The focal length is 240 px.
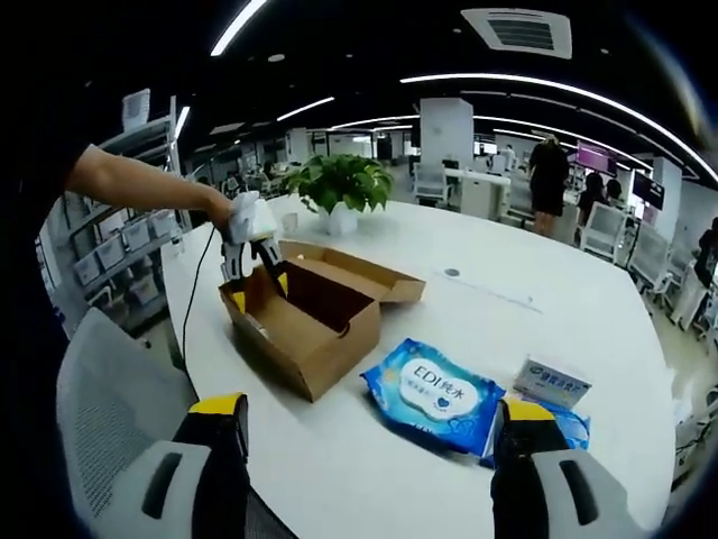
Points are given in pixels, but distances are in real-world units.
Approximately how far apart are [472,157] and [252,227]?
5.68 metres

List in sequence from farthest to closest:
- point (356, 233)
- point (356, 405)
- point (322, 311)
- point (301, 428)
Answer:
1. point (356, 233)
2. point (322, 311)
3. point (356, 405)
4. point (301, 428)

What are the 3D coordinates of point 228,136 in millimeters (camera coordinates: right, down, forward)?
(-3590, -3851, 4291)

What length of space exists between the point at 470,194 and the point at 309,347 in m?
3.12

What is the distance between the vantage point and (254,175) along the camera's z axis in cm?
503.8

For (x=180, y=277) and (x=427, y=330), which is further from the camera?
(x=180, y=277)

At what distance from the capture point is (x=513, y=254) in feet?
2.22

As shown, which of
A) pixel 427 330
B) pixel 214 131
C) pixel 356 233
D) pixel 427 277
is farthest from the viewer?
pixel 214 131

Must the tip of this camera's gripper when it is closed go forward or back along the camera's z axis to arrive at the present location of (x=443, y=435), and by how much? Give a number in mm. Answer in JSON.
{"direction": "forward", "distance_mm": 93}

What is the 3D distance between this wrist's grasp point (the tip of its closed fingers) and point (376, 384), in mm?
174

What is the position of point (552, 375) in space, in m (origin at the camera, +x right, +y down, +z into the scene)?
(0.250, 0.119, 0.239)

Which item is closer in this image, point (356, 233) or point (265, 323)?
point (265, 323)

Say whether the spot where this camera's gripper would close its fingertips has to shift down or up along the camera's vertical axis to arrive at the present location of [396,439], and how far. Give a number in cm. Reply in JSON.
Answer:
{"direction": "down", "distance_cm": 13.0}

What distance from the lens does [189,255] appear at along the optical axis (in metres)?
0.85

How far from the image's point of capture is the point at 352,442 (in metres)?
0.25

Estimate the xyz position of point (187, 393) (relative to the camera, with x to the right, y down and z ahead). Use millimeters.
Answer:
(-308, 177, 285)

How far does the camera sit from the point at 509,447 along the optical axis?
0.199 feet

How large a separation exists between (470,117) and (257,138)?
5.25 m

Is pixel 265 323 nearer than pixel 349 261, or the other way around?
pixel 265 323

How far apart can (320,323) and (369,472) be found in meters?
0.28

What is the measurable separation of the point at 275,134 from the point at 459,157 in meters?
4.62

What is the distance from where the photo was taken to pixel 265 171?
504.9 centimetres

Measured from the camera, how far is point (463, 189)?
9.274ft

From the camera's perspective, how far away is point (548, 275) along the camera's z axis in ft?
1.82

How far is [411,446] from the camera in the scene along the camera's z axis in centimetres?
23.9

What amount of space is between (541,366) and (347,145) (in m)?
6.30

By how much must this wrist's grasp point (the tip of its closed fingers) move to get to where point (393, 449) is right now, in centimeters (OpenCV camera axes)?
(1.6, 13.8, 11.0)
